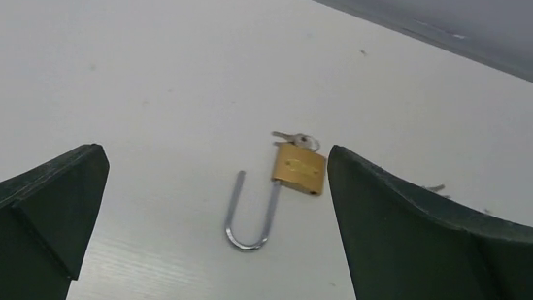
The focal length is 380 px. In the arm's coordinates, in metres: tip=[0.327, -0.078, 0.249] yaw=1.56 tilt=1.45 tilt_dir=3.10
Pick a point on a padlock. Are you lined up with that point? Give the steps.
Padlock: pixel (299, 168)
Spot straight below the gripper: (159, 260)
Error right in the image: about 0.141 m
Error up in the image: about 0.100 m
Image right, in the arm's axes = (cos(yaw), sin(yaw)) = (cos(1.56), sin(1.56)) = (0.011, 1.000)
Image up, in the arm's axes = (-sin(yaw), cos(yaw)) = (-1.000, 0.011)
Move = error right * image right + error up * image up = 0.141 * (0.011, 1.000) + 0.100 * (-1.000, 0.011) = (-0.098, 0.142) m
Target = tip + move = (0.327, -0.078) + (-0.098, 0.142) = (0.229, 0.064) m
Length of the move = sqrt((-0.098)^2 + 0.142^2) = 0.173 m
Lined up (within 0.02 m)? 0.173 >= 0.02, so no
